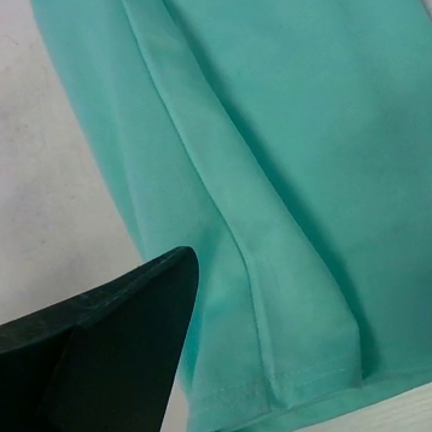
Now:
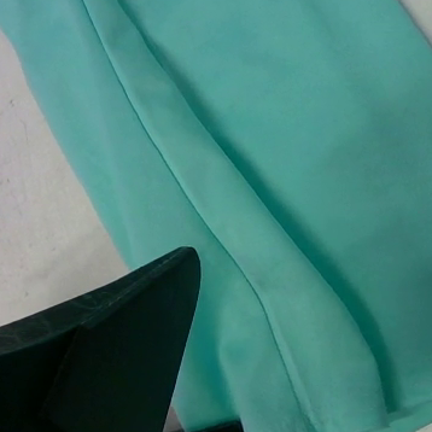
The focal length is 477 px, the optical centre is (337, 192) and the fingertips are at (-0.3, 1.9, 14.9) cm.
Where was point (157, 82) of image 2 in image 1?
[169, 39]
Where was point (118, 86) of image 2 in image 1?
[131, 36]
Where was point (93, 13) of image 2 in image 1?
out of view
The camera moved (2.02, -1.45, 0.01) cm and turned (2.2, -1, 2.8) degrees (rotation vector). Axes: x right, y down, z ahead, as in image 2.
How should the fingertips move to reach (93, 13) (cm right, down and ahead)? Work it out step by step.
Match in image 1: out of view, so can't triangulate
Estimated depth ≈ 27.5 cm
Right of the camera ≈ -14.3 cm
Down from the camera ≈ -10.5 cm
From the fingertips = (right, down, depth) - fingertips = (-14.3, -10.5, 27.5) - (-0.3, 1.9, 14.9) = (-14.0, -12.4, 12.6) cm
Would the fingertips close on that exact spot? no
